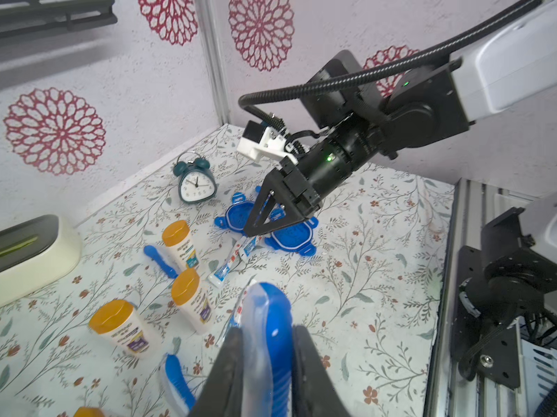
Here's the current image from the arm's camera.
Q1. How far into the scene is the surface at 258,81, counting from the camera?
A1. About 72 cm

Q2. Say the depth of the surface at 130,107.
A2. About 58 cm

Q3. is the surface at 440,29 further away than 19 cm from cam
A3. Yes

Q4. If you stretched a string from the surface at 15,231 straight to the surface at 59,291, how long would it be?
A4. About 14 cm

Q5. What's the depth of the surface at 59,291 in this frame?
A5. About 42 cm

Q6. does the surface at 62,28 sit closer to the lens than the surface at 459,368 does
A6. No

